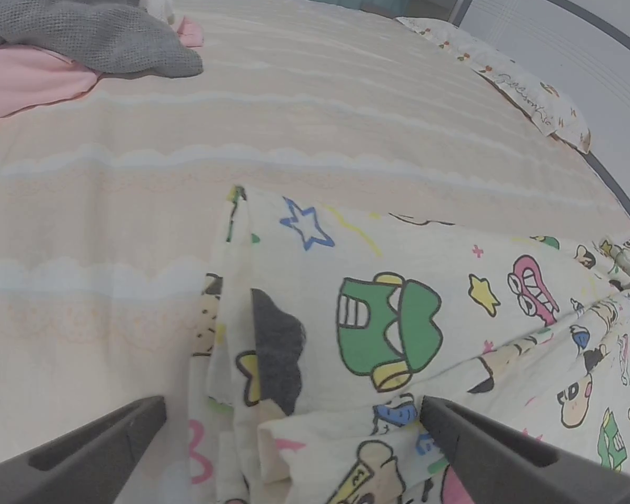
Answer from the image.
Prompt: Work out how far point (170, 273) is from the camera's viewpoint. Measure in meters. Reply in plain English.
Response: Roughly 0.097 m from the viewpoint.

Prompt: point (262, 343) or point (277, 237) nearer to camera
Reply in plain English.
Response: Closer: point (262, 343)

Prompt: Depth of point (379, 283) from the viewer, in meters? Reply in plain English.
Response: About 0.108 m.

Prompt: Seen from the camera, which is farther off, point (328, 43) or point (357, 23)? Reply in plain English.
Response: Probably point (357, 23).

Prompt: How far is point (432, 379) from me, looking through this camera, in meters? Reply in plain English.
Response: The camera is 0.096 m from point (432, 379).

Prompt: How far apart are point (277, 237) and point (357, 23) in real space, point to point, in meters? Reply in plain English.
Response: ~0.828 m

